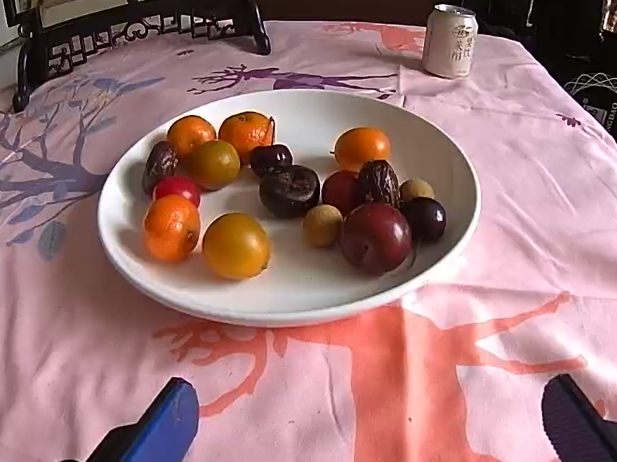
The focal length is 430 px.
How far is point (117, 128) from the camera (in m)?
0.367
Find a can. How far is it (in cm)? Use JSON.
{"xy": [450, 28], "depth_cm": 47.0}
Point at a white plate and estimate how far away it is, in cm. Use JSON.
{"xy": [307, 284], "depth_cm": 24.3}
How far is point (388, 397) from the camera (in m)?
0.202
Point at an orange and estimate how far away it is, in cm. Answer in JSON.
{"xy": [174, 218], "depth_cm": 23.1}
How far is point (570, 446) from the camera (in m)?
0.092
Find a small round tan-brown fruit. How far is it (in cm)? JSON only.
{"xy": [322, 224], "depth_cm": 25.4}
